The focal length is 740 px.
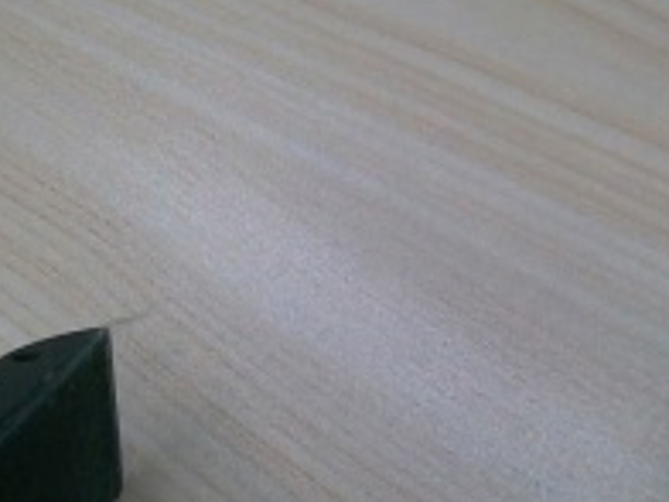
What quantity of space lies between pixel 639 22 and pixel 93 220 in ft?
0.349

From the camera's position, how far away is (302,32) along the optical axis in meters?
0.144

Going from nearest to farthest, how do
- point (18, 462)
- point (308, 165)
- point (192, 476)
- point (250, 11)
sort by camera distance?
point (18, 462), point (192, 476), point (308, 165), point (250, 11)

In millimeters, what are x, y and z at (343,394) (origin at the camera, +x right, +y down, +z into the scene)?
(1, 21, 105)

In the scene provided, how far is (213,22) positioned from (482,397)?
0.292ft

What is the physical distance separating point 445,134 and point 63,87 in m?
0.069

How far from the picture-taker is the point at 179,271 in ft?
0.384

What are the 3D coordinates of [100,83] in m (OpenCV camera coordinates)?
(-0.042, -0.030, 0.139)

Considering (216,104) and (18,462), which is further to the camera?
(216,104)

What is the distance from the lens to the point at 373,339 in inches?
4.30

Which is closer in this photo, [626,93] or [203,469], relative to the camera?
[203,469]

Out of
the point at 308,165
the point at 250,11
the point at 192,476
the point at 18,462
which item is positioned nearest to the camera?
the point at 18,462

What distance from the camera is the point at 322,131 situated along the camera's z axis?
0.131 meters

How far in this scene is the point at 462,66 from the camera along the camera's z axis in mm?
138

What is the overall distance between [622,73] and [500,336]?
0.059 meters

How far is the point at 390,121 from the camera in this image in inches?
5.17

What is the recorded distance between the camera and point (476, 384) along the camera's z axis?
0.105 metres

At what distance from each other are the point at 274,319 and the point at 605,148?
6.4 cm

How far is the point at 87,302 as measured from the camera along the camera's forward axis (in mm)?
115

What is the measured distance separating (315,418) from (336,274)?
23 millimetres

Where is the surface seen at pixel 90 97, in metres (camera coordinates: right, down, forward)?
(-0.043, -0.027, 0.137)

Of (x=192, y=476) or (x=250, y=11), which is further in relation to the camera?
(x=250, y=11)

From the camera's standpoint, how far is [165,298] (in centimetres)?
11.5
